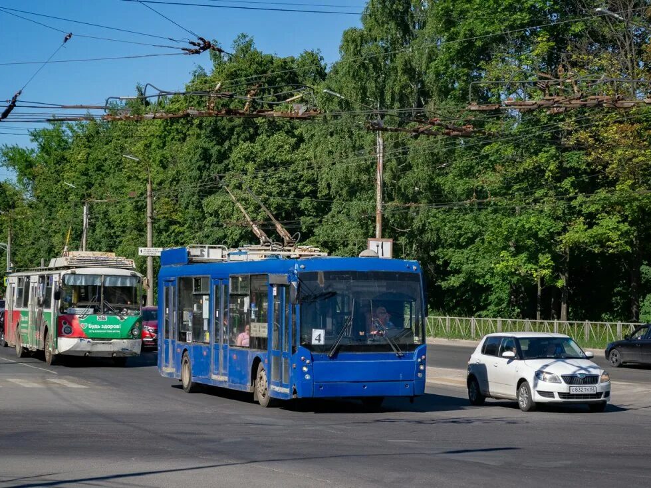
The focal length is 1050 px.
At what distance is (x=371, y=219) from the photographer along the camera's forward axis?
2215 inches

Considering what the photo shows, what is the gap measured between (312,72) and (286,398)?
184ft

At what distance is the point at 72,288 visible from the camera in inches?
1188

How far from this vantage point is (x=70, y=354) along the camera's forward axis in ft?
99.4

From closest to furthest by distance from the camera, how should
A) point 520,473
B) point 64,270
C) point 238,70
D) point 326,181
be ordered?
point 520,473, point 64,270, point 326,181, point 238,70

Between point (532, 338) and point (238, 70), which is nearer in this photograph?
point (532, 338)

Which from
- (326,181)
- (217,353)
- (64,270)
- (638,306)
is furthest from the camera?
(326,181)

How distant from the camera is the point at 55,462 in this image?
38.9ft

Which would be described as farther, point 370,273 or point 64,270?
point 64,270

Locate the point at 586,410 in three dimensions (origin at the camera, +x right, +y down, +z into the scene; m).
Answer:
(4.90, 3.13, 19.70)

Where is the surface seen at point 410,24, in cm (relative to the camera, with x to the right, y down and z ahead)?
(465, -1198, 5736)

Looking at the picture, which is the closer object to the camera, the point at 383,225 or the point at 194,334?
the point at 194,334

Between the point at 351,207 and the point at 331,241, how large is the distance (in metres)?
2.65

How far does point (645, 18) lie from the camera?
47.8 meters

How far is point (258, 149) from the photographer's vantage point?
2631 inches

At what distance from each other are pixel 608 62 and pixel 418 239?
16.7 metres

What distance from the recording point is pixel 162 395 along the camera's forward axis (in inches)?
869

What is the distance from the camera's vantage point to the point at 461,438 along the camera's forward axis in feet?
47.7

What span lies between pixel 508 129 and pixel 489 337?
2940 centimetres

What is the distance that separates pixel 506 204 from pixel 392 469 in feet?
128

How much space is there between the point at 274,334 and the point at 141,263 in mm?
62644

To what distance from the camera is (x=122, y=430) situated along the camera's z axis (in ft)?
49.6

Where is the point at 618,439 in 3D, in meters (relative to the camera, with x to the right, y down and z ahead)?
(4.08, 2.71, 14.57)
